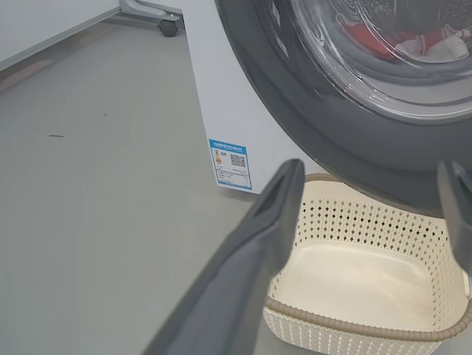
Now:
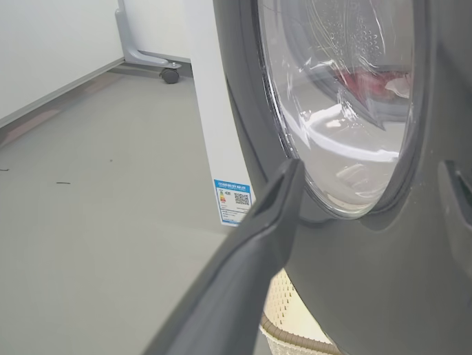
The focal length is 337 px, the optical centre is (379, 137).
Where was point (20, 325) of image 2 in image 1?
[9, 280]
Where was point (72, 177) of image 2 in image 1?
[65, 131]
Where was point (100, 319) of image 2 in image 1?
[91, 277]
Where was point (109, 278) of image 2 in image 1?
[100, 236]
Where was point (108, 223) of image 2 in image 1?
[101, 180]
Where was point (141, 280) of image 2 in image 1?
[133, 239]
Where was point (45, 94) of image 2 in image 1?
[37, 43]
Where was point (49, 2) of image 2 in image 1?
out of view
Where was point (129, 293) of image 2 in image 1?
[121, 252]
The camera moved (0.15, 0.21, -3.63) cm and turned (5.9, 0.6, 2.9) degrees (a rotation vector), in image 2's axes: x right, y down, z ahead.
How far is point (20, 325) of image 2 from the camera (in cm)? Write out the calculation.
Same point in image 1: (9, 280)
Lens distortion: too large to triangulate
Estimated depth ≈ 46.0 cm
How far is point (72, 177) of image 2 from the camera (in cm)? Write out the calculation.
Same point in image 1: (65, 131)
Lens distortion: too large to triangulate
Estimated depth ≈ 73.6 cm
